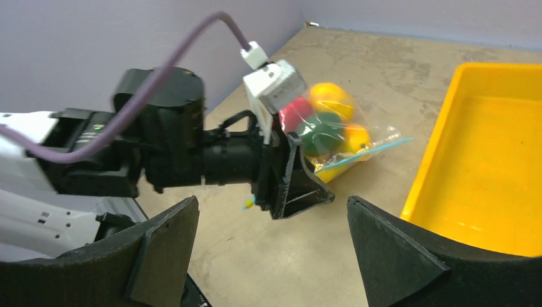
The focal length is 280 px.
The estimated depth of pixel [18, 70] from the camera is 50.3 cm.
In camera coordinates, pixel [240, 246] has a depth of 47.9 cm.
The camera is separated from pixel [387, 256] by 9.8 cm.
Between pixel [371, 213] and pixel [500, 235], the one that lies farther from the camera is pixel [500, 235].
